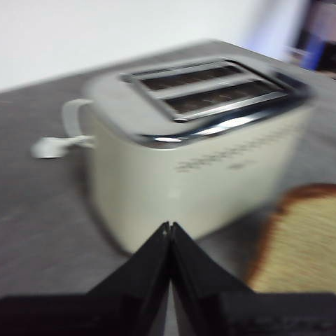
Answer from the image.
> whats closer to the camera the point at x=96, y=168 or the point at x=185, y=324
the point at x=185, y=324
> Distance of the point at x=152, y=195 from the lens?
approx. 0.301m
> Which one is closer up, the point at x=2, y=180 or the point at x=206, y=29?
the point at x=2, y=180
